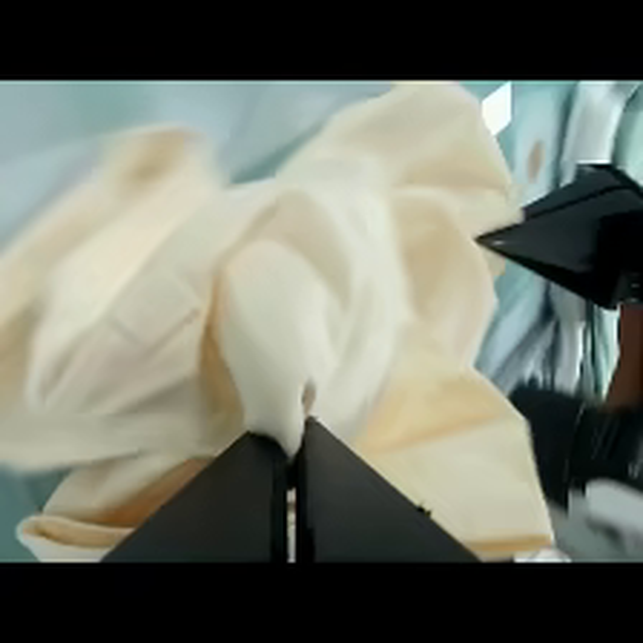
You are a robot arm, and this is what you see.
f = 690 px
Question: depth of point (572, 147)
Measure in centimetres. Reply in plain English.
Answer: Looks like 74.1 cm.

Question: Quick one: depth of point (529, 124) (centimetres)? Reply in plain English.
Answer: Around 63.2 cm.

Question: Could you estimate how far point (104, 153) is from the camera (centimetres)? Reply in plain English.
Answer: About 26.1 cm from the camera.

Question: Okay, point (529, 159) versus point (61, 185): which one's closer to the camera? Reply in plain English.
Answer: Point (61, 185).

